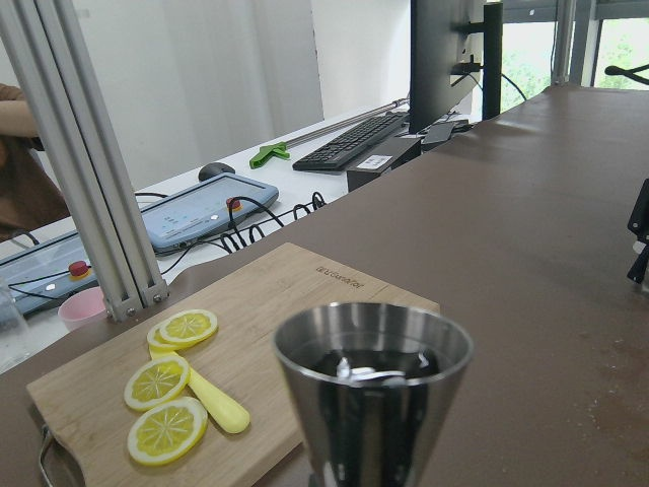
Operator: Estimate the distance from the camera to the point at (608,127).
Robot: Around 36.6 in.
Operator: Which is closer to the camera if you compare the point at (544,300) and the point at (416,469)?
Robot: The closer one is the point at (416,469).
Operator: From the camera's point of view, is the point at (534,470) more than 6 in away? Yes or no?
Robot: yes
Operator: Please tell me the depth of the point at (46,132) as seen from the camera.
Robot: It's 17.4 in away.
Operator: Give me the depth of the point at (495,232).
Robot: It's 24.4 in away.
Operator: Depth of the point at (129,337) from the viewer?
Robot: The depth is 19.2 in.
